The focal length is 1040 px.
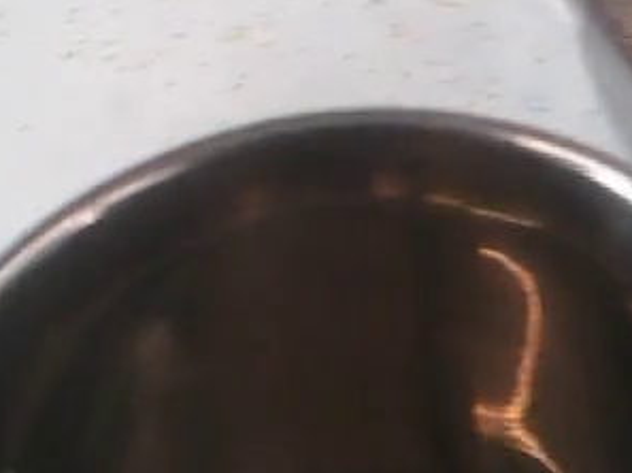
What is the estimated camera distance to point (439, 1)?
11.64 inches

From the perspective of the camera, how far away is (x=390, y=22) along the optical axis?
0.975 feet

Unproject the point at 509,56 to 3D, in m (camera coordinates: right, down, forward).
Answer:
(0.052, -0.049, 0.279)

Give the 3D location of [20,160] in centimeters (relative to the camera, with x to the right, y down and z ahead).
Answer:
(-8.6, -2.2, 30.9)

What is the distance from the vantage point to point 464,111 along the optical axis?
0.27 metres

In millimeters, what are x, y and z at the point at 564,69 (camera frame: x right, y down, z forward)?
(66, -44, 271)

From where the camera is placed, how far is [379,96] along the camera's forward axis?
11.18 inches

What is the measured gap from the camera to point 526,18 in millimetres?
283

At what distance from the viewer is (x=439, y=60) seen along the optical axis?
285mm

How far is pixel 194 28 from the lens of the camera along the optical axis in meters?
0.32

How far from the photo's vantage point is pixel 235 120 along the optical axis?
29.4 cm

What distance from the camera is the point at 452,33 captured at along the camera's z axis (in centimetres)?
28.9
